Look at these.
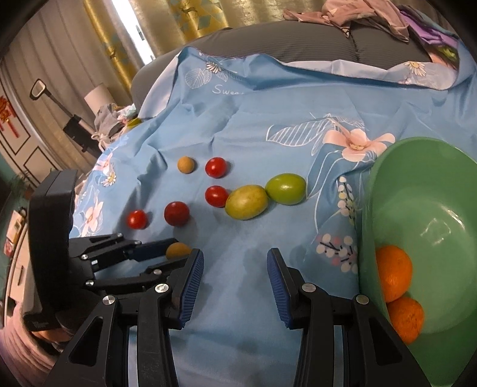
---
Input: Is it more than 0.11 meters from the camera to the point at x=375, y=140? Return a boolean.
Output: True
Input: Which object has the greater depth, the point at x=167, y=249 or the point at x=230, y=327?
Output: It's the point at x=167, y=249.
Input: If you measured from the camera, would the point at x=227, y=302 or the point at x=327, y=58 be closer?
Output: The point at x=227, y=302 is closer.
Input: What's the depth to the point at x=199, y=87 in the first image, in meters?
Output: About 0.462 meters from the camera.
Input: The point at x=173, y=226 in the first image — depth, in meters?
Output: It's 0.224 meters away.
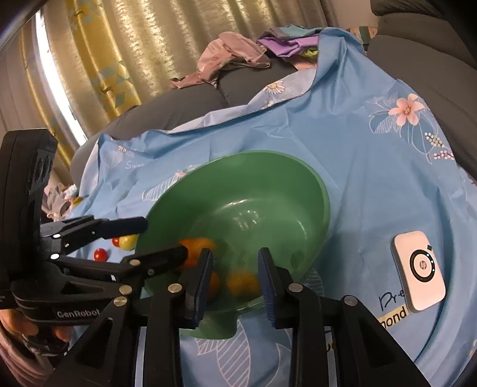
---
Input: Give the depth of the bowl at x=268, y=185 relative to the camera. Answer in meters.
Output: Estimated at 0.248 meters.
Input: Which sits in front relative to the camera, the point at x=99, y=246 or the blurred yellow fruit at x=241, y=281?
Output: I'd say the blurred yellow fruit at x=241, y=281.
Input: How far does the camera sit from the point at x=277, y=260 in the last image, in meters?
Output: Close to 0.193 meters.
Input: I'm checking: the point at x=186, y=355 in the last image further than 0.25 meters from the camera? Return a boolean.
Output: False
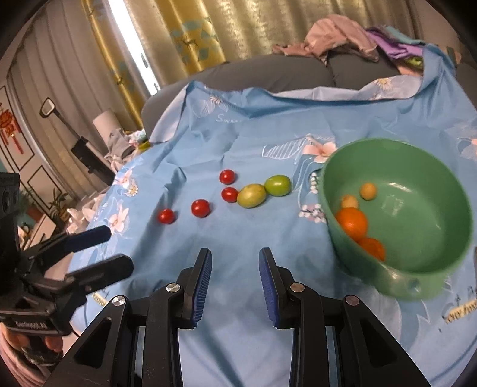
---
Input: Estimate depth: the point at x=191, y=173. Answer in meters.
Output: About 0.403 meters from the camera.
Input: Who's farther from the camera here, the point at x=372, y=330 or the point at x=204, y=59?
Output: The point at x=204, y=59 is farther.
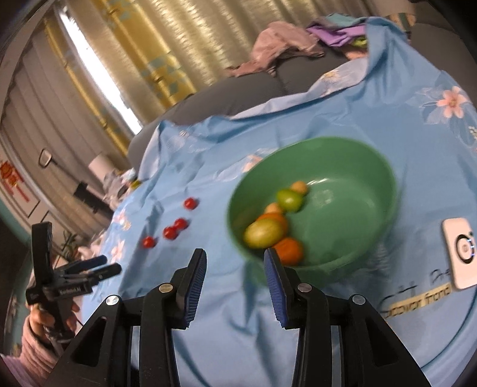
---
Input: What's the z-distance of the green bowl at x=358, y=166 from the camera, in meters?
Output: Roughly 0.214 meters.
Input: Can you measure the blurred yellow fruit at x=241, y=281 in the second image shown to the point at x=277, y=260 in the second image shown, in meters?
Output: 0.047 meters or so.
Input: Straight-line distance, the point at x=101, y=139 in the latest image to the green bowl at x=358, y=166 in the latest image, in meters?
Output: My estimate is 1.598 meters.
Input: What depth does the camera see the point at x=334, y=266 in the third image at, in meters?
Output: It's 0.151 meters away.
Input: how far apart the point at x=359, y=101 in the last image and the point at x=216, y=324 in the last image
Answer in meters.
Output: roughly 0.604 meters
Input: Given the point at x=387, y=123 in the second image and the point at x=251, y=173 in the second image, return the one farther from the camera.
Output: The point at x=387, y=123 in the second image is more distant.
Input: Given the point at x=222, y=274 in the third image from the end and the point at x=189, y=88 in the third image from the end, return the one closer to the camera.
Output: The point at x=222, y=274 in the third image from the end is nearer the lens.
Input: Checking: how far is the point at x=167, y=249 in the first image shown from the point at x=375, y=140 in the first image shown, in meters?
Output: Estimated: 0.284 meters.
